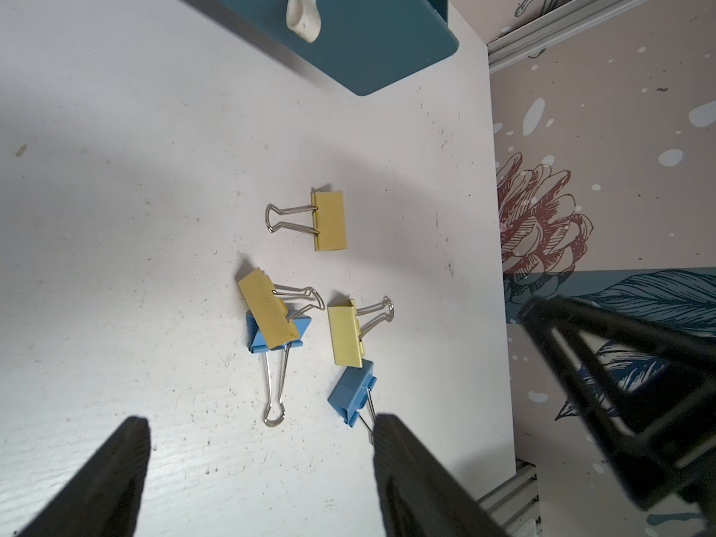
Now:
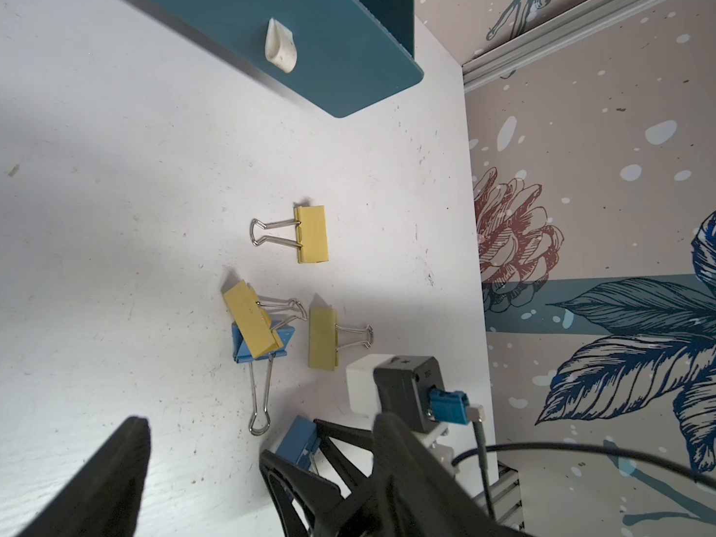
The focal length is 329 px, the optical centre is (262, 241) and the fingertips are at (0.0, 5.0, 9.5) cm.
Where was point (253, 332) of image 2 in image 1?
[268, 322]
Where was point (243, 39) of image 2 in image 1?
[262, 7]
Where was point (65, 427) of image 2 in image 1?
[77, 416]
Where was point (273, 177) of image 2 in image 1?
[290, 160]
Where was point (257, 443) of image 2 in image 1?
[271, 434]
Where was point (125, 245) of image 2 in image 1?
[136, 230]
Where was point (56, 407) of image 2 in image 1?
[67, 396]
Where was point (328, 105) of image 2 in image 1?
[351, 81]
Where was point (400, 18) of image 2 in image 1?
out of view
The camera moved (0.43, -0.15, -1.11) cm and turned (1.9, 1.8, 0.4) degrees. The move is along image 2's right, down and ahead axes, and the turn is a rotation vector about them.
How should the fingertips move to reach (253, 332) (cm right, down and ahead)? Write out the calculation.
Match in image 1: (268, 322)
Lens distortion: small
Without the rotation = (268, 322) rotated by (-1.9, -1.8, -0.4) degrees = (258, 334)
Shift in x = 258 − 253 = 5 px, too small to triangulate
Depth ≈ 23.7 cm
Right of the camera ≈ -0.6 cm
Down from the camera ≈ 6.2 cm
From the fingertips = (right, down, depth) − fingertips = (-0.6, 6.2, 23.7) − (0.0, 5.0, 9.5) = (-0.6, 1.2, 14.2) cm
Between the fingers? no
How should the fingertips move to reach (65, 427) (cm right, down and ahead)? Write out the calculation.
Match in image 1: (77, 416)
Lens distortion: small
Without the rotation = (77, 416) rotated by (-1.9, -1.8, -0.4) degrees = (61, 435)
Shift in y = 435 − 427 = 8 px, too small to triangulate
Depth ≈ 18.4 cm
Right of the camera ≈ -11.0 cm
Down from the camera ≈ 9.8 cm
From the fingertips = (right, down, depth) − fingertips = (-11.0, 9.8, 18.4) − (0.0, 5.0, 9.5) = (-11.0, 4.8, 8.9) cm
Between the fingers? no
